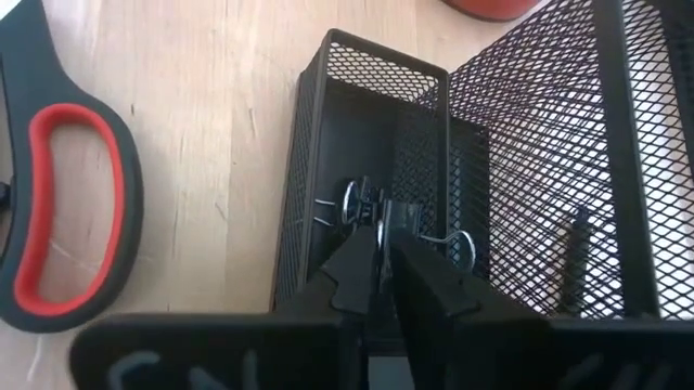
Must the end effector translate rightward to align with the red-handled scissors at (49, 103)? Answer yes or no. No.
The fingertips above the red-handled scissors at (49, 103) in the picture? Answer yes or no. No.
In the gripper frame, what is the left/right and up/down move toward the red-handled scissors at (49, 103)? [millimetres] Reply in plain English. The alignment correction needed for the red-handled scissors at (49, 103) in the end effector's frame is 102 millimetres to the left and 44 millimetres up.
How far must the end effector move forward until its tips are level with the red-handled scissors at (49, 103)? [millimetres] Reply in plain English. Counting only the direction the gripper points, the red-handled scissors at (49, 103) is ahead of the jaw tips by 14 millimetres.
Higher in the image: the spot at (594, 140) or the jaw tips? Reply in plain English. The spot at (594, 140) is higher in the image.
